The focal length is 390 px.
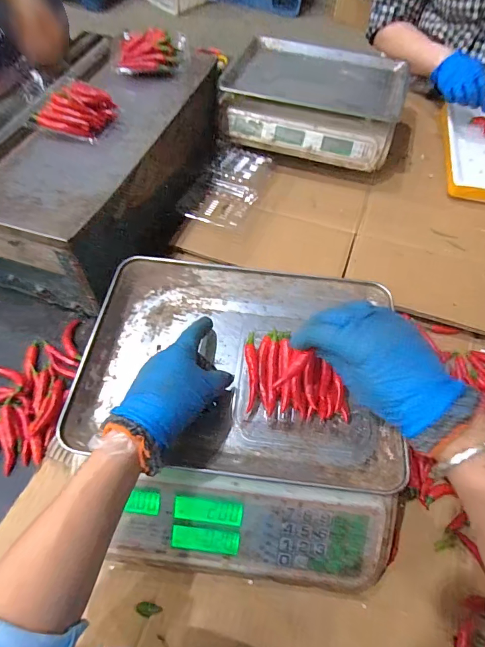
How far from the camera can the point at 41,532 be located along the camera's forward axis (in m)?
0.279

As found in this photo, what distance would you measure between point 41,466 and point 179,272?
288 mm

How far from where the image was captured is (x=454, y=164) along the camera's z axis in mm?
729

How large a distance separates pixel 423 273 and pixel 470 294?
0.076 meters

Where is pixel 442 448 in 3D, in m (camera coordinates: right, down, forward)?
(0.140, 0.088, 0.274)

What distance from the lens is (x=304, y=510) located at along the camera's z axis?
0.384 m

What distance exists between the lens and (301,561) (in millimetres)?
390

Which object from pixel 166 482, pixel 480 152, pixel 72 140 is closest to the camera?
pixel 166 482

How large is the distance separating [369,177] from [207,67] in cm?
35.3

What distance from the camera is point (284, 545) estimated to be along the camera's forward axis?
390 mm

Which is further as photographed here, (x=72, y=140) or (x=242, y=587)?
(x=72, y=140)

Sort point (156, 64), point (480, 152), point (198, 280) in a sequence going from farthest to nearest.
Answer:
point (480, 152) > point (156, 64) > point (198, 280)

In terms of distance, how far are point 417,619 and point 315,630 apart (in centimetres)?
10.4

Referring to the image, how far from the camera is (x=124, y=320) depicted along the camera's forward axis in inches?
17.80

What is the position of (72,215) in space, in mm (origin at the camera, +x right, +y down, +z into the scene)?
(-207, -132, 475)

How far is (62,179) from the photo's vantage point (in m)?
0.513

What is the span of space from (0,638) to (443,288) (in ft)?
2.140

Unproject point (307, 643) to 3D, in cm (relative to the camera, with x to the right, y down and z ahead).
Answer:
(6.4, 31.4, 38.4)

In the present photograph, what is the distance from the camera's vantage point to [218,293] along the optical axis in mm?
475

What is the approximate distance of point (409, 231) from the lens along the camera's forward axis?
678 mm

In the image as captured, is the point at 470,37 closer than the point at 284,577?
No

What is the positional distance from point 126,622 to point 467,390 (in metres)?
0.391
